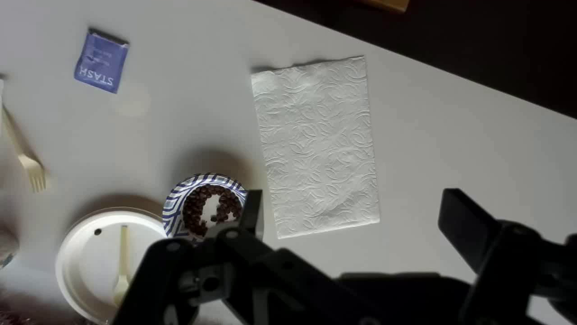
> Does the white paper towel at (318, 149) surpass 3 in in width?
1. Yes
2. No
1. Yes
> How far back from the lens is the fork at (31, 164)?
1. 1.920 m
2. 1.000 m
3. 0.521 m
3. 0.521 m
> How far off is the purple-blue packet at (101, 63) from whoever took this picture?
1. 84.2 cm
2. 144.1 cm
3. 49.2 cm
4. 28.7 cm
3. 49.2 cm
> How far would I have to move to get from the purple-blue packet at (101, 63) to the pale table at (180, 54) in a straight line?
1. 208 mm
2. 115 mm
2. 115 mm
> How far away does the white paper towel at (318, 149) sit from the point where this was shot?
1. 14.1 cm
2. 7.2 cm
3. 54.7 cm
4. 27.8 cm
3. 54.7 cm
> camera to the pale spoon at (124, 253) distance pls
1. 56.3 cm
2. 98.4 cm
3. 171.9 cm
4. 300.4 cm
1. 56.3 cm
